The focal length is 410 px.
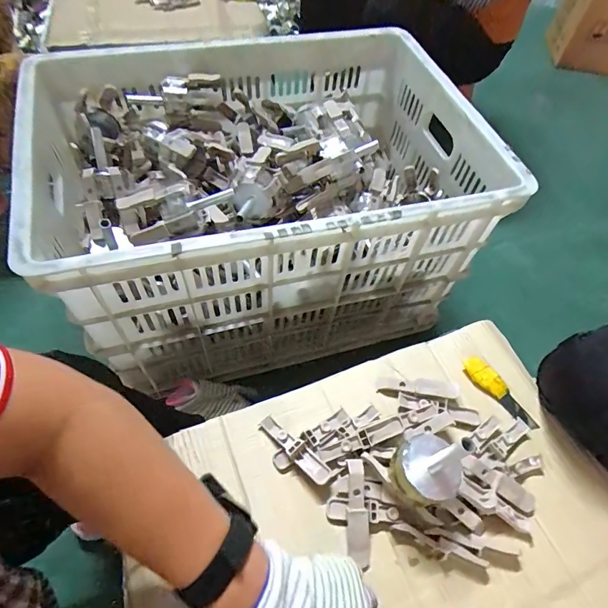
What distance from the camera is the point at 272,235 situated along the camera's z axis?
19.34 inches

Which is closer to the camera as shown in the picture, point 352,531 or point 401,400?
point 352,531

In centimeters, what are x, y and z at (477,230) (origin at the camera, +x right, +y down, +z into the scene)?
(27.2, -11.4, 63.6)

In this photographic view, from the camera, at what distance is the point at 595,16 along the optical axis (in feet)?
4.915

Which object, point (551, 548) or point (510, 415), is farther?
point (510, 415)

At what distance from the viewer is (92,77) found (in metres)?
0.643

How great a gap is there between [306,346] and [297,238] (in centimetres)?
33.3

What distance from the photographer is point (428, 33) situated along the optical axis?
2.897ft

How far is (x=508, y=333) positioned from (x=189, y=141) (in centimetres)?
83.3

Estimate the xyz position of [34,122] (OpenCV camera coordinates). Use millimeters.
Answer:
(-469, -317, 722)

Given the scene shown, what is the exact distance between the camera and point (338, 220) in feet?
1.669

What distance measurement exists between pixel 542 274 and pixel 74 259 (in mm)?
1075

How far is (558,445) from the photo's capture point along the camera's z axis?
1.600ft

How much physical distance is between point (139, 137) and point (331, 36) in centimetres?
39.0

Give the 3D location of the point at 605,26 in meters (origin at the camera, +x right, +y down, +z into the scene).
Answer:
(1.116, -1.025, 1.507)

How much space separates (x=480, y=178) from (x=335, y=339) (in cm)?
38.7

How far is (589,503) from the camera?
451 mm

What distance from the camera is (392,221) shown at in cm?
53.0

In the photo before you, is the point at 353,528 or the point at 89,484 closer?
the point at 89,484

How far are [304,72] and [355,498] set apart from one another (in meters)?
0.774

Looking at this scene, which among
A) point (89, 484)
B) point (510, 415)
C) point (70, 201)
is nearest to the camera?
point (89, 484)

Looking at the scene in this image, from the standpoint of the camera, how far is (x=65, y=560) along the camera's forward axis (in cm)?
62.0

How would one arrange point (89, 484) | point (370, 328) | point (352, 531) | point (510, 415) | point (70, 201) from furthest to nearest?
point (370, 328), point (70, 201), point (510, 415), point (352, 531), point (89, 484)
